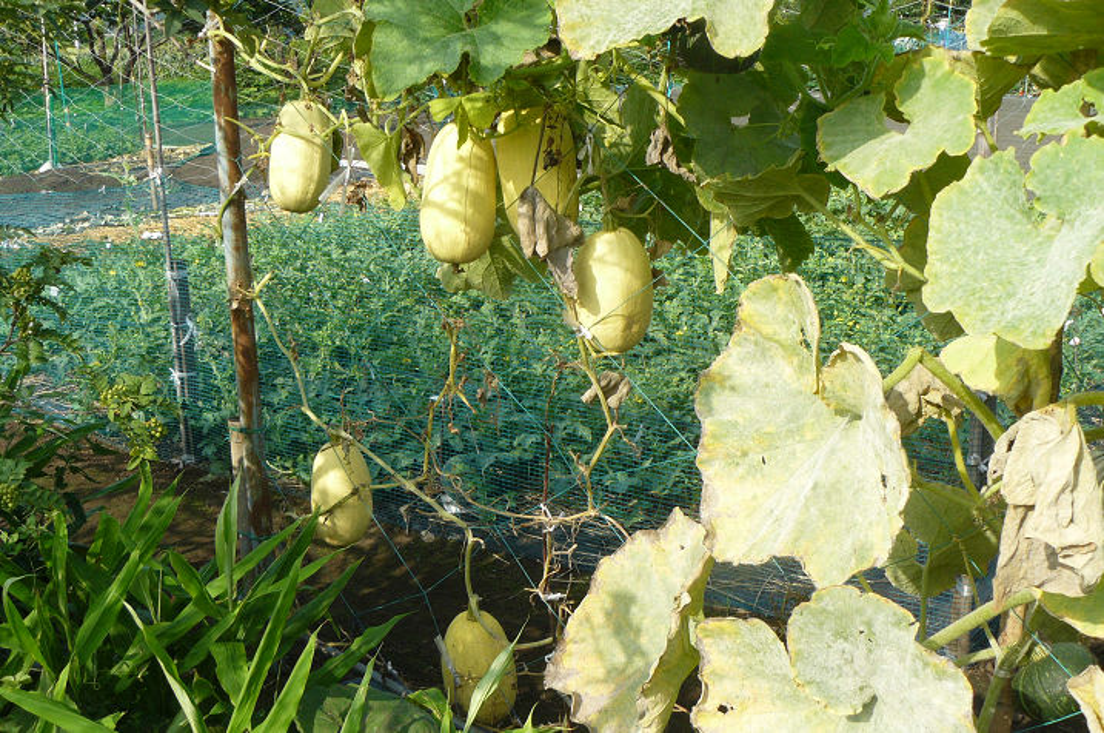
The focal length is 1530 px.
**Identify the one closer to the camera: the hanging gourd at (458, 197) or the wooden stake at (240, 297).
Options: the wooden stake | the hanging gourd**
the hanging gourd

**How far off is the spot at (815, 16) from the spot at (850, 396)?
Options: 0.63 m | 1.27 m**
0.63 m

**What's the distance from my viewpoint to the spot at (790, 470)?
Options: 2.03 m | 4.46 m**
2.03 m

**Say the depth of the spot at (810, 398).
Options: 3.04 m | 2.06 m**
2.06 m

